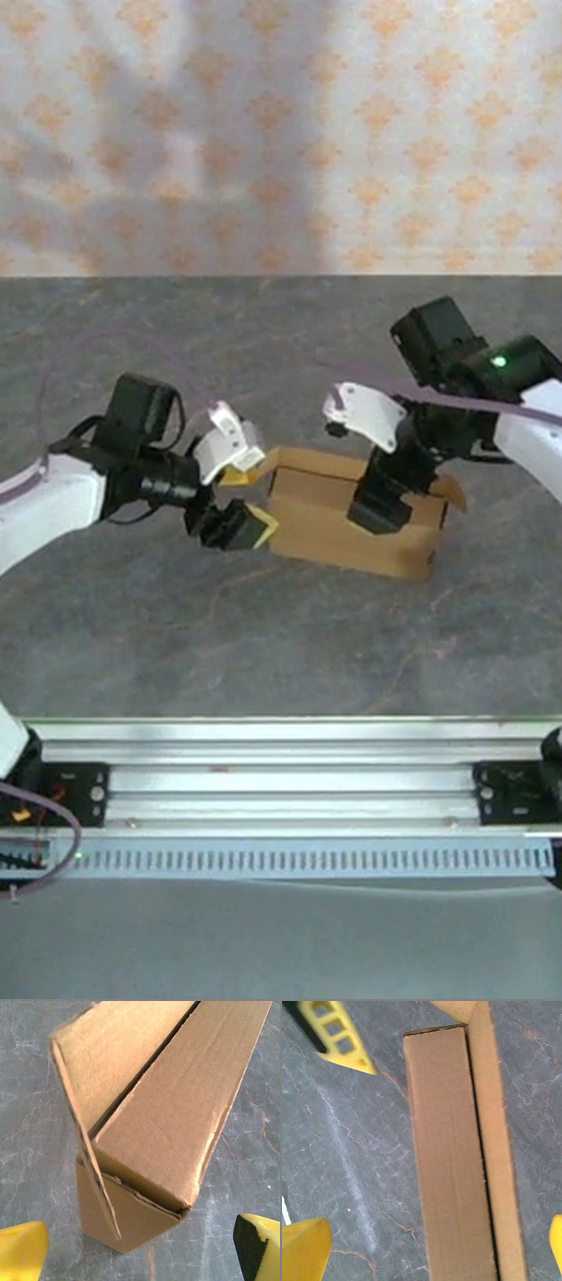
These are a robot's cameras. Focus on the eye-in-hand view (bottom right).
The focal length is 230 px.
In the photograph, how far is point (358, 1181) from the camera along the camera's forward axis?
0.961 feet

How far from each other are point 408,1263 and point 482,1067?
250 mm

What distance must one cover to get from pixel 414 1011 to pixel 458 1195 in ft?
0.82

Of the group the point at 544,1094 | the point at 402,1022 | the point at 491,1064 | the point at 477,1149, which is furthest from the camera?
the point at 402,1022

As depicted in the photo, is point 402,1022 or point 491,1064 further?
point 402,1022

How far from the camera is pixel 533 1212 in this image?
0.873 feet

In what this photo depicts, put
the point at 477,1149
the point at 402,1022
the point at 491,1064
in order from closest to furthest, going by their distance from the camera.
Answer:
the point at 491,1064 → the point at 477,1149 → the point at 402,1022

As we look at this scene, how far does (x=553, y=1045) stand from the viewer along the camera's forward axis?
26.9cm

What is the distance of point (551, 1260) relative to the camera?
10.33 inches

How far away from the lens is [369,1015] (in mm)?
298

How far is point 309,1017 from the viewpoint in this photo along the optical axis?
0.13m

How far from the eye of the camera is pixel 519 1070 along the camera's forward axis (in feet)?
0.90

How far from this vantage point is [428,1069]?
0.14 m

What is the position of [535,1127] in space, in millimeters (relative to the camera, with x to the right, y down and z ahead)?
(136, -16, 269)

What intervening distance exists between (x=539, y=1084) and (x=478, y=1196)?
19.7cm

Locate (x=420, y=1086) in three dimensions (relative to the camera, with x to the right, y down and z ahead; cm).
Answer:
(-0.1, -3.3, 14.2)

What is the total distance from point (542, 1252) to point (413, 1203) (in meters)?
0.16

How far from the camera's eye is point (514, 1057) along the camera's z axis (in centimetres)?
27.4

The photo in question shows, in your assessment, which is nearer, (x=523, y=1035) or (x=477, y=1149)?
(x=477, y=1149)

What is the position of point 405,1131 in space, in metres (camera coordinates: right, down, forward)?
(-0.019, -0.012, 0.287)

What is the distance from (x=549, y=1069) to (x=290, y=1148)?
336 mm

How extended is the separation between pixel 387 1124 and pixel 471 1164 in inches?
6.74

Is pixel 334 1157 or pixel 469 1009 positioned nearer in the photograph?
pixel 469 1009
